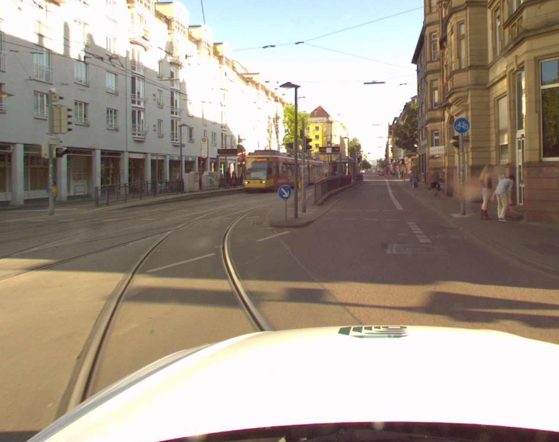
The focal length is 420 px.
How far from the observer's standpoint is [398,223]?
12.4 m

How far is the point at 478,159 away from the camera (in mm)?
18164

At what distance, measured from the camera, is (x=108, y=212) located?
1716cm

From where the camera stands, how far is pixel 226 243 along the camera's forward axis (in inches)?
340

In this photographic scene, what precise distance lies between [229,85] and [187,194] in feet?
111

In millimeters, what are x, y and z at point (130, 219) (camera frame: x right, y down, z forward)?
(-4320, -121, 14128)

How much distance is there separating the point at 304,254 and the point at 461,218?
26.1 ft

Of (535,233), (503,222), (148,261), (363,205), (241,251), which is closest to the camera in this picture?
(148,261)

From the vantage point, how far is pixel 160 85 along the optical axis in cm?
4097

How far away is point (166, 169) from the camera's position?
42976mm

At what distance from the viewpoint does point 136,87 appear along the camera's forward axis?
122 ft

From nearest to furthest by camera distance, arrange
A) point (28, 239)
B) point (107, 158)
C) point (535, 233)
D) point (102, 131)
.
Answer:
point (535, 233) → point (28, 239) → point (102, 131) → point (107, 158)

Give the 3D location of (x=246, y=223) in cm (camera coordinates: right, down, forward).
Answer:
(-79, 4, 1198)

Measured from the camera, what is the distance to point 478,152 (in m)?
18.1

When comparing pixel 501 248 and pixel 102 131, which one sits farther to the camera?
pixel 102 131

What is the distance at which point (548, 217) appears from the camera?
10.5m

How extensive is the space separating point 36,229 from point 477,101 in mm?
17153

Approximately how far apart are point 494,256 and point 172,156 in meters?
40.1

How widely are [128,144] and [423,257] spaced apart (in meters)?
33.8

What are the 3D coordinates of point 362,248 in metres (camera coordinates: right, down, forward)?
(1.60, 0.52, 7.84)

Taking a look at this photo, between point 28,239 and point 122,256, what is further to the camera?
point 28,239

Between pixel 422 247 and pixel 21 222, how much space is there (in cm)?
1155

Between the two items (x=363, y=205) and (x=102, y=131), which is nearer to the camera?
(x=363, y=205)
